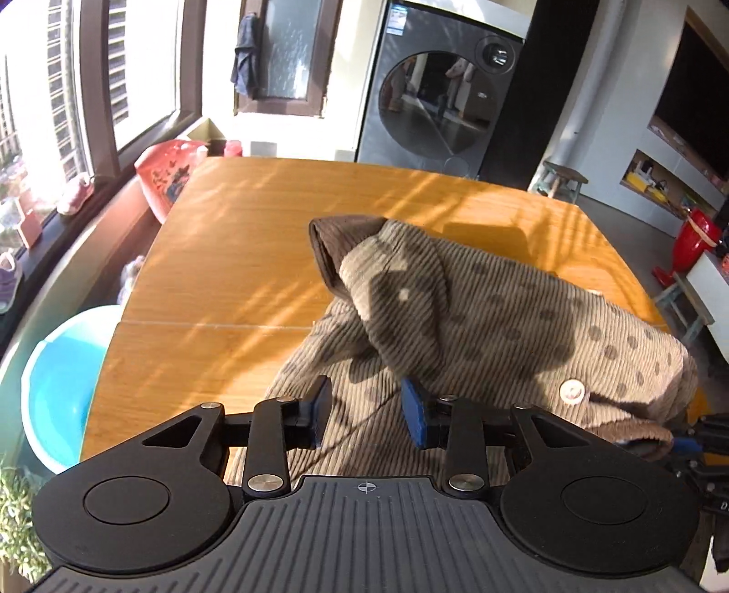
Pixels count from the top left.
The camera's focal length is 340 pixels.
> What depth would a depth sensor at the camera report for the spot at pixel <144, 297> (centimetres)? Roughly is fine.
22
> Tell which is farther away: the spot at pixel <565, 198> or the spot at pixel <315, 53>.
spot at pixel <565, 198>
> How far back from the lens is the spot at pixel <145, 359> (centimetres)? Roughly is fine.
18
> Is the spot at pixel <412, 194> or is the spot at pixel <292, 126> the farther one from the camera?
spot at pixel <292, 126>
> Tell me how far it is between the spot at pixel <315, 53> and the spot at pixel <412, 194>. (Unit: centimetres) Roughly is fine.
126
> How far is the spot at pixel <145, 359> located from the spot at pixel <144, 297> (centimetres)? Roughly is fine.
6
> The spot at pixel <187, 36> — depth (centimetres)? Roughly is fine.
98
